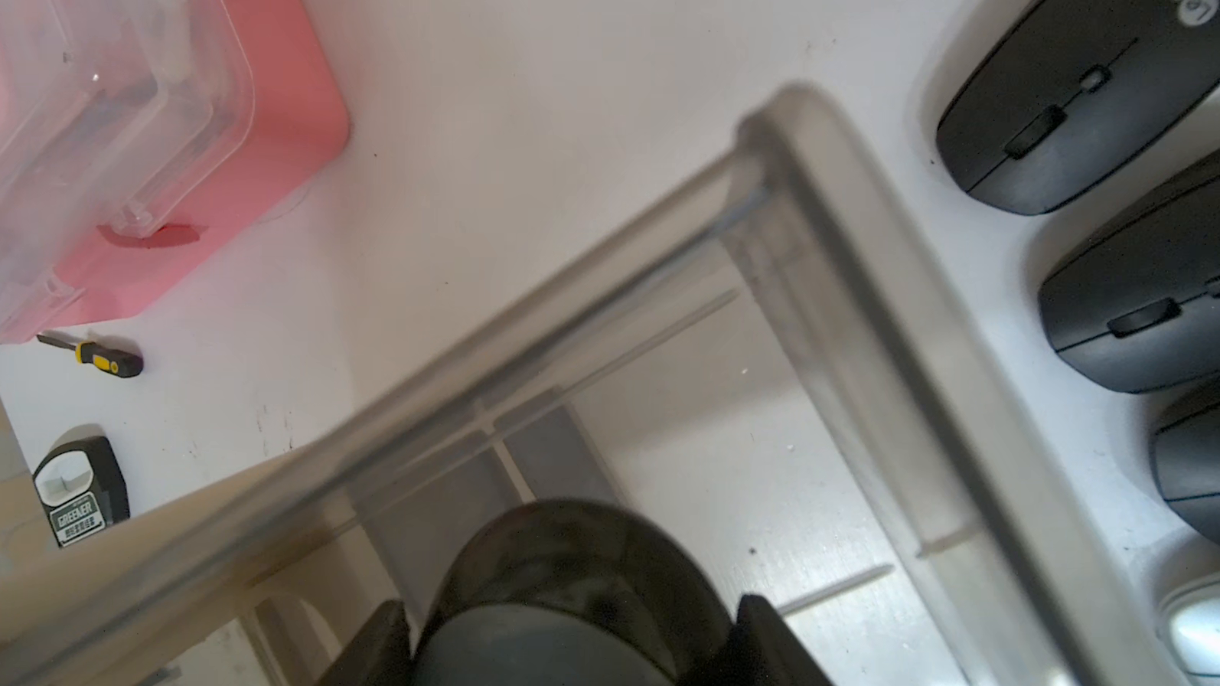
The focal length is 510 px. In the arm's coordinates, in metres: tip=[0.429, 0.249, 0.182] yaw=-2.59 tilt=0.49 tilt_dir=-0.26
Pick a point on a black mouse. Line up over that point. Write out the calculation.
Black mouse: pixel (1152, 12)
Where the gripper would land: (562, 636)
Offset right in the image ≈ 0.141 m
Offset up in the image ≈ 0.138 m
Image right, in the arm's axes = (cos(yaw), sin(yaw)) = (cos(-2.59), sin(-2.59)) = (-0.852, -0.524)
Image up, in the arm's axes = (-sin(yaw), cos(yaw)) = (0.524, -0.852)
Move = offset right × image right + offset up × image up = 0.141 × (-0.852, -0.524) + 0.138 × (0.524, -0.852) = (-0.048, -0.191) m
Target = tip + move = (0.429, 0.249) + (-0.048, -0.191) = (0.381, 0.058) m
Length of the move = √((-0.048)² + (-0.191)²) = 0.197 m
Already lined up (within 0.02 m)? 0.197 ≥ 0.02, so no
